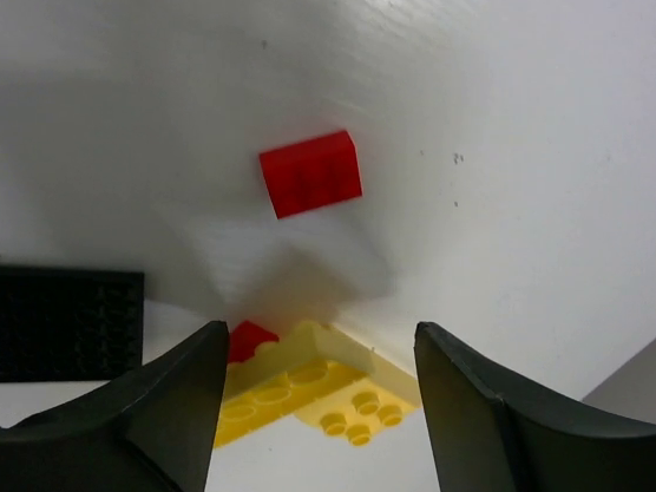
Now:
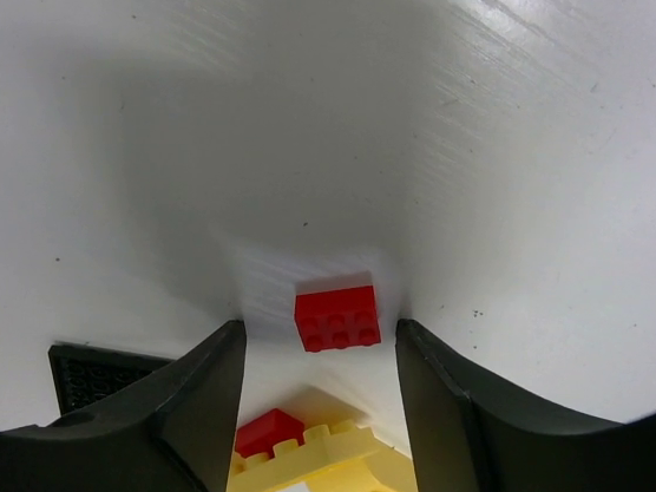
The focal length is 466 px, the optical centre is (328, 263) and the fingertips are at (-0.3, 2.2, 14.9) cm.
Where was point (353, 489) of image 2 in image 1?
[336, 396]
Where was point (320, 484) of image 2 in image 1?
[300, 400]
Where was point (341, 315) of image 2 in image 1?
[315, 169]
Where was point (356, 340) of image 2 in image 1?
[336, 196]
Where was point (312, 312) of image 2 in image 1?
[282, 164]
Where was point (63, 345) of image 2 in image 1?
out of view
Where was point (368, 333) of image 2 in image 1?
[348, 185]
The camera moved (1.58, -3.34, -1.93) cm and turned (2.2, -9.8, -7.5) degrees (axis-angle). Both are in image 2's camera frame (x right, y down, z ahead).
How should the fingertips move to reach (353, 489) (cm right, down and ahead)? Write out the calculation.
Same point in image 1: (336, 396)
Lens distortion: small
With the camera's turn undone = (336, 396) rotated by (-2.2, 9.8, 7.5) degrees = (398, 423)
Parallax in y = 423 − 489 = -66 px
Pixels from centre = 423 − 263 = 160 px
Depth = (focal length × move down − pixels from centre × move ahead) ÷ parallax = (466 × (-3.34) − 160 × (-1.93)) ÷ (-66) = (-1556.44 − (-308.8)) ÷ (-66) = -1247.64 ÷ (-66) = 18.9 cm
Right of the camera = (x − centre x) × depth ÷ focal length = (353 − 328) × 18.9 ÷ 466 = 1.0 cm
Down from the camera = (y − centre y) × depth ÷ focal length = (489 − 263) × 18.9 ÷ 466 = 9.2 cm
Offset = (right, down, depth) − fingertips = (1.0, 9.2, 18.9) − (-0.3, 2.2, 14.9) = (1.3, 7.0, 4.0) cm
Is that point where the fingertips would close? no
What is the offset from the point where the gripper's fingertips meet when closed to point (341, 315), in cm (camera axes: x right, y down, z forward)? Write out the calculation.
Same point in image 1: (315, 169)
Lens distortion: small
With the camera's turn undone = (315, 169) rotated by (-2.2, 9.8, 7.5) degrees = (406, 191)
Parallax in y = 191 − 315 = -124 px
Pixels from centre = 191 − 263 = -72 px
Depth = (focal length × move down − pixels from centre × move ahead) ÷ parallax = (466 × (-3.34) − (-72) × (-1.93)) ÷ (-124) = (-1556.44 − 138.96) ÷ (-124) = -1695.4 ÷ (-124) = 13.7 cm
Right of the camera = (x − centre x) × depth ÷ focal length = (341 − 328) × 13.7 ÷ 466 = 0.4 cm
Down from the camera = (y − centre y) × depth ÷ focal length = (315 − 263) × 13.7 ÷ 466 = 1.5 cm
Offset = (right, down, depth) − fingertips = (0.4, 1.5, 13.7) − (-0.3, 2.2, 14.9) = (0.7, -0.7, -1.2) cm
Is that point where the fingertips would close? maybe
